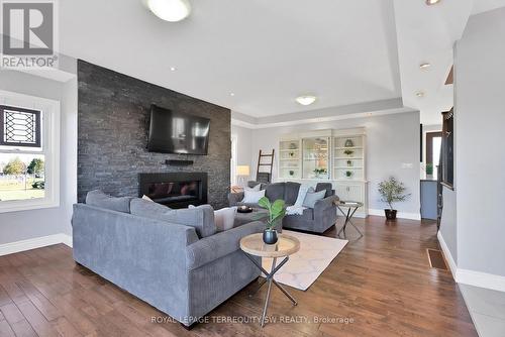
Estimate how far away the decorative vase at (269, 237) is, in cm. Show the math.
Edges: (269, 228), (269, 244)
Actual size ≈ 14.0 cm
Size in pixels = 244 − 228 = 16 px
Focal length ≈ 240 px
Depth = focal length × actual size ÷ size in pixels = 240 × 14.0 ÷ 16 = 210.0 cm
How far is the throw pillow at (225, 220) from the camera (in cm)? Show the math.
Edges: (225, 207), (225, 230)
Actual size ≈ 22.3 cm
Size in pixels = 230 − 207 = 23 px
Depth = focal length × actual size ÷ size in pixels = 240 × 22.3 ÷ 23 = 232.7 cm
